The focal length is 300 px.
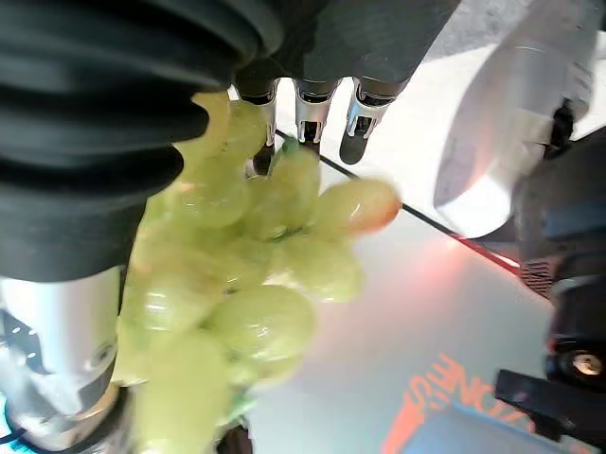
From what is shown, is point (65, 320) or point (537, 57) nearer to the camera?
point (65, 320)

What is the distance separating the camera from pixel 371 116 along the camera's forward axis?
129mm

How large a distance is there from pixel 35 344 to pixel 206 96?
0.074m

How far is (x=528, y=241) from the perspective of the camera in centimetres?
16.6

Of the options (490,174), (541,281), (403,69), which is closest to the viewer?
(403,69)

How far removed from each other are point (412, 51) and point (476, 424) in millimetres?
147

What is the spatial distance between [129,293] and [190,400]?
42mm

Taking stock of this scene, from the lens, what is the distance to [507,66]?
229 millimetres

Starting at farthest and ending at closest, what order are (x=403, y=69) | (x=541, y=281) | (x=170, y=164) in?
(x=541, y=281), (x=403, y=69), (x=170, y=164)

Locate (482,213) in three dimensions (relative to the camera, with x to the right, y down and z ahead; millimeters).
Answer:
(149, -22, 232)

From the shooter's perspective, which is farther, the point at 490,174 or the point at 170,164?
the point at 490,174

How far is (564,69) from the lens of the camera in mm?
226

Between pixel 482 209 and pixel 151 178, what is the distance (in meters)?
0.246

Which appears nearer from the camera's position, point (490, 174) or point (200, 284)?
point (200, 284)

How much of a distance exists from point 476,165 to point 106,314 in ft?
0.822

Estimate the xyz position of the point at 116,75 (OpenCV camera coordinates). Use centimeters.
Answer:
(-2.4, -2.3, 4.2)

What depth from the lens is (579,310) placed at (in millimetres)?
131

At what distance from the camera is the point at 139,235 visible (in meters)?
0.100

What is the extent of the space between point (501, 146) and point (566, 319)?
13.4 cm

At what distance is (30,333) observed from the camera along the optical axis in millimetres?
72

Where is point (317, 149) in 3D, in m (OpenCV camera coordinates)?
(0.014, -0.045, 0.147)

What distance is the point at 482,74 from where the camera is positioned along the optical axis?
9.74 inches

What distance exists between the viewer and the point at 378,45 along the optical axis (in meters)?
0.076
